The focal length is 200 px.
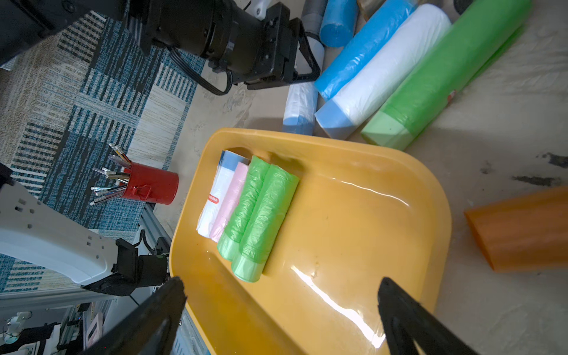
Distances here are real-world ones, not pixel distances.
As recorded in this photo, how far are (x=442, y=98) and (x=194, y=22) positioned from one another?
23.3 centimetres

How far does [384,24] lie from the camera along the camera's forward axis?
22.3 centimetres

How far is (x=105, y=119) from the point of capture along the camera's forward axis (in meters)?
0.59

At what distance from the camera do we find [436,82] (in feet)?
0.59

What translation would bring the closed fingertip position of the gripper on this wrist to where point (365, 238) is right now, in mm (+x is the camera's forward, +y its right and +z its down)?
(122, 93, 13)

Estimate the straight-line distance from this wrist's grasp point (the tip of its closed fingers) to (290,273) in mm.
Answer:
186

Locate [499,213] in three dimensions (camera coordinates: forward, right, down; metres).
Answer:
(0.134, 0.149, 0.024)

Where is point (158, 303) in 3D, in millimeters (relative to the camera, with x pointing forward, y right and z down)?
(77, -47, 46)

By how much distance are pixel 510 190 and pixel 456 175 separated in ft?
0.11

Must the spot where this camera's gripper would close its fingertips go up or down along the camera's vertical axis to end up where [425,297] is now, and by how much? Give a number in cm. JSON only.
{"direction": "down", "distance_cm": 1.8}

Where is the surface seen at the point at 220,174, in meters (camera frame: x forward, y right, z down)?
(0.350, -0.105, -0.004)

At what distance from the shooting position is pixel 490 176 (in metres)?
0.17

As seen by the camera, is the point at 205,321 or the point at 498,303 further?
the point at 205,321

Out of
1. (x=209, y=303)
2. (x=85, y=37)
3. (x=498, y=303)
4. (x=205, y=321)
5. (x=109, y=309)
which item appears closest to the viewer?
(x=498, y=303)

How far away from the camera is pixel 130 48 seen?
0.59 metres

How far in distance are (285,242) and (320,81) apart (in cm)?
21.0

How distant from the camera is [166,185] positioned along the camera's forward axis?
0.55 metres

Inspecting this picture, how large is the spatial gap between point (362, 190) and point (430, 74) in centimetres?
12.1

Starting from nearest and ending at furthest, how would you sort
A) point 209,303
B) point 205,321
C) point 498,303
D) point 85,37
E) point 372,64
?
point 498,303, point 372,64, point 205,321, point 209,303, point 85,37

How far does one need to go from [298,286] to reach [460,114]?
24.8 cm

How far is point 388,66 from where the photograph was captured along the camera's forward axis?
0.21 m

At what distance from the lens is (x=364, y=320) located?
201mm

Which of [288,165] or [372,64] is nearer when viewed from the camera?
[372,64]

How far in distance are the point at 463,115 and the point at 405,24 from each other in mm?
104

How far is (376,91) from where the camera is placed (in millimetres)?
218

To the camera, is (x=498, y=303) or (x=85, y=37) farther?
(x=85, y=37)

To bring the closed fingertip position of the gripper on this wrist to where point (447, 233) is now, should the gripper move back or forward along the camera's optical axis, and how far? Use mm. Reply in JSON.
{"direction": "forward", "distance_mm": 27}
